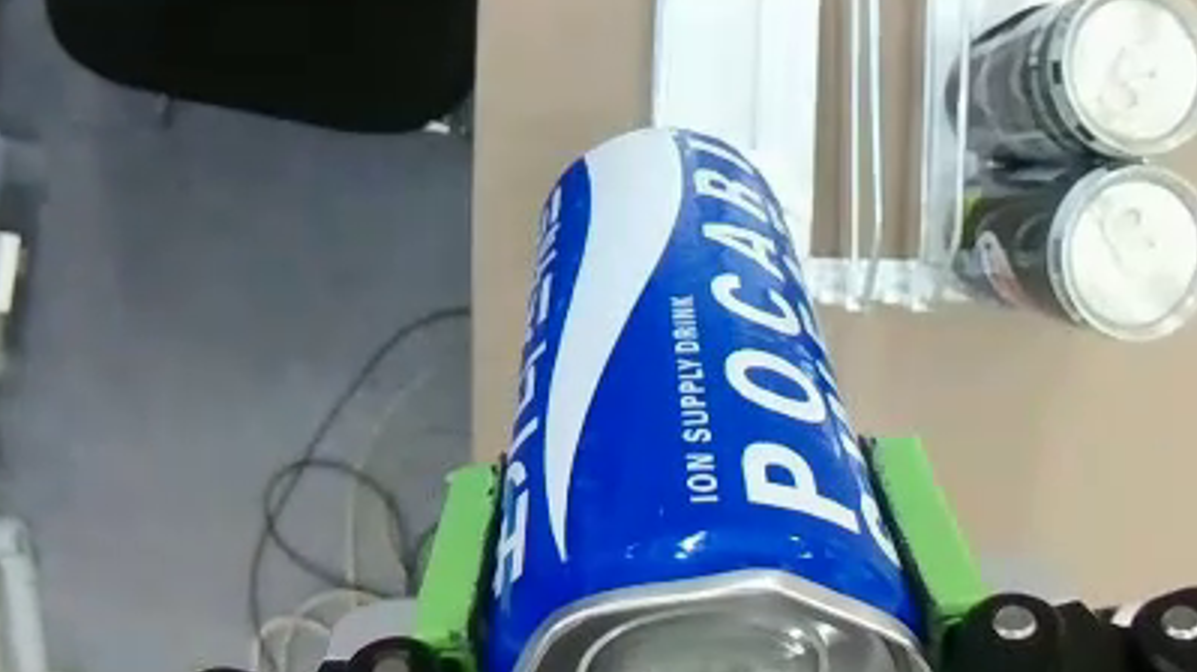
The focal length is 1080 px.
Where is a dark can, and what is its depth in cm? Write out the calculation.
Location: (1108, 253)
Opposite edges: (1086, 175), (1086, 325)
Span in the image = 325 - 175 = 150 px
Actual span ≈ 4.7 cm
Depth = focal length * actual span / span in the image = 1080 * 4.7 / 150 = 33.8 cm
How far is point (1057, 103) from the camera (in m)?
0.326
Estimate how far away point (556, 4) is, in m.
0.460
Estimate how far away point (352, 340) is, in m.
1.370
